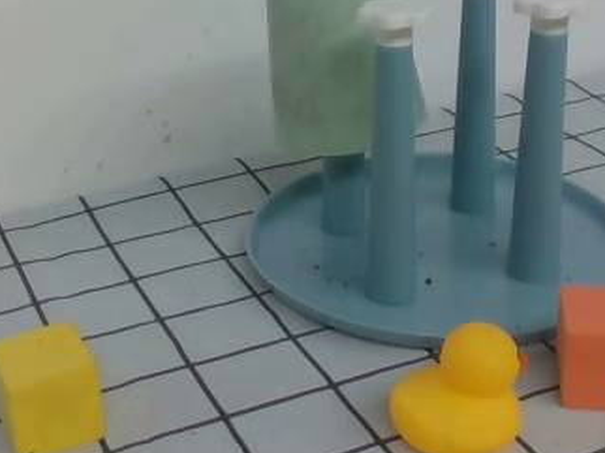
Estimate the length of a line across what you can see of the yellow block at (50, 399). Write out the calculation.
True size ≈ 4.6 cm
Edges: (33, 331), (63, 450)
Size in pixels = √((63 − 33)² + (450 − 331)²) = 123 px
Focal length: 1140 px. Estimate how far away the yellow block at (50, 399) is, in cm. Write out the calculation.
Distance from the camera = focal length × true size / size in pixels = 1140 × 4.6 / 123 = 42.6 cm
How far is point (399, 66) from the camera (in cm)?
47.6
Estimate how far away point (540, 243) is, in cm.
52.6
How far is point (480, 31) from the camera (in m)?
0.56
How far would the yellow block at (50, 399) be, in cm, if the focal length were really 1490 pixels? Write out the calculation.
Distance from the camera = focal length × true size / size in pixels = 1490 × 4.6 / 123 = 55.7 cm
